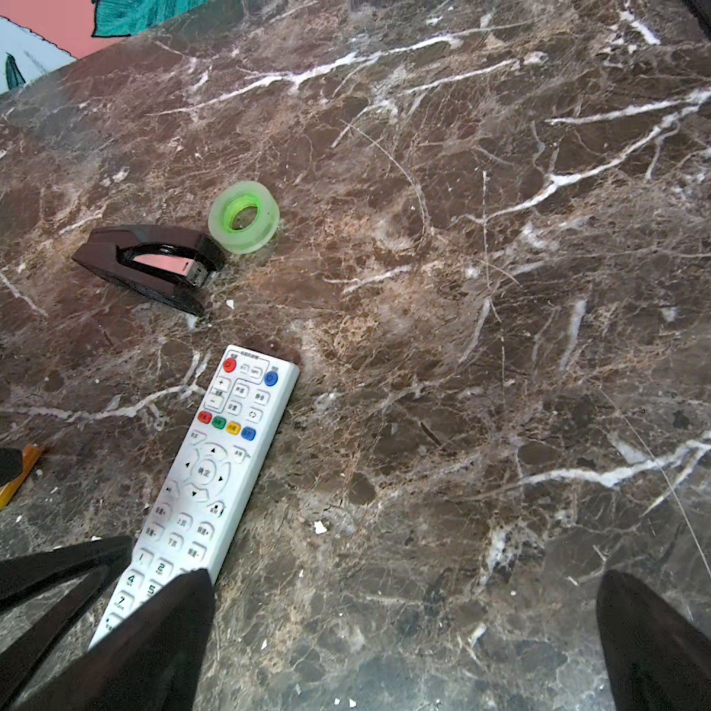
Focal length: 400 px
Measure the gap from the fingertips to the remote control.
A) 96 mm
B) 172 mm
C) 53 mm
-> B
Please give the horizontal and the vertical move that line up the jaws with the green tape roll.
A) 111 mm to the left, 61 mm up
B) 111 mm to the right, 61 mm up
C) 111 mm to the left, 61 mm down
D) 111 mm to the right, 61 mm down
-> A
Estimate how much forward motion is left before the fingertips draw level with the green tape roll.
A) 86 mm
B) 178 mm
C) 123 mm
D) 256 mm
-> D
